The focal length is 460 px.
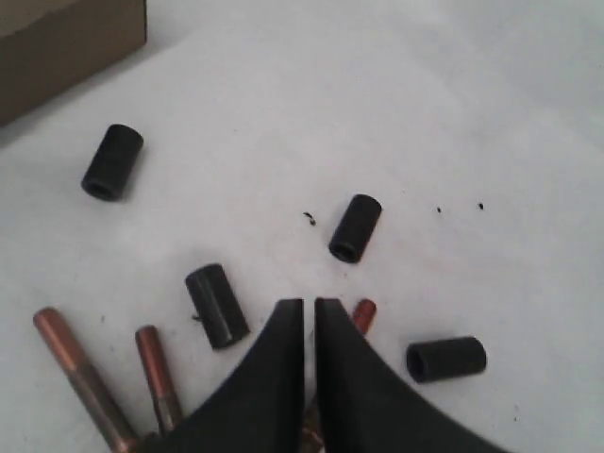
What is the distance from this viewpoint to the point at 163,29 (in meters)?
0.278

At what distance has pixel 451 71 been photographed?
0.336 m

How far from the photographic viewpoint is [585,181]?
32.3 centimetres

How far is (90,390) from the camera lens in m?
0.177

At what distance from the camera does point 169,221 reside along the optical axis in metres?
0.224

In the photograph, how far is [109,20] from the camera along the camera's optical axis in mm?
228

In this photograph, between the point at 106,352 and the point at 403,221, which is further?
the point at 403,221

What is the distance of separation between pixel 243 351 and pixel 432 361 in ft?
0.285

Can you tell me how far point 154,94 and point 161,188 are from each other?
0.058 m

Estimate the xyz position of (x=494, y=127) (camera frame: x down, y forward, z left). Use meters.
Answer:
(-0.054, 0.322, -0.132)

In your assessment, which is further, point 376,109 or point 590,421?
point 376,109

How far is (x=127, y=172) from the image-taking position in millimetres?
222

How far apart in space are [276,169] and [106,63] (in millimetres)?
106

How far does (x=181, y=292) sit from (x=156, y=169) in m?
0.065

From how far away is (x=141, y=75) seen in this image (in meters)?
0.258

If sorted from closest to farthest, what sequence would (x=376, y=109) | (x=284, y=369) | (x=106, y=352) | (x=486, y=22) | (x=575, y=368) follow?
(x=284, y=369) → (x=106, y=352) → (x=575, y=368) → (x=376, y=109) → (x=486, y=22)

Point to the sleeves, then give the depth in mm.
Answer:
(356, 227), 235 mm

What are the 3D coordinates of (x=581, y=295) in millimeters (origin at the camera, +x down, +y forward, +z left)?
(53, 277, -164)
